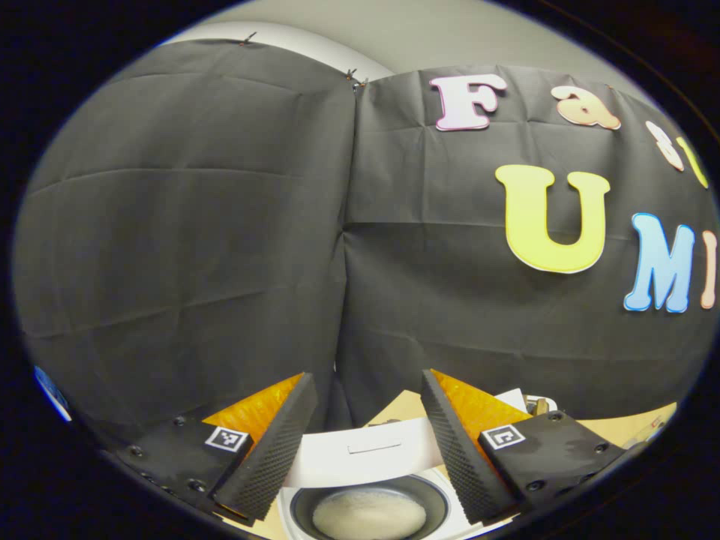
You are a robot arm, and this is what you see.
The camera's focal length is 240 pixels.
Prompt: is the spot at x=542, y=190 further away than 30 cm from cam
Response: yes

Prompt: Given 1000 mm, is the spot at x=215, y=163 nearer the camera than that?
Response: yes

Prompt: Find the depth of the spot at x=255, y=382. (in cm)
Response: 65.8 cm

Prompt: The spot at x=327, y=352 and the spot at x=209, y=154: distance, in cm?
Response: 85.5 cm

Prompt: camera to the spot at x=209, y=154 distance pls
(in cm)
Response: 51.0 cm

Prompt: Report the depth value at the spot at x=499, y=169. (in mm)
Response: 551 mm

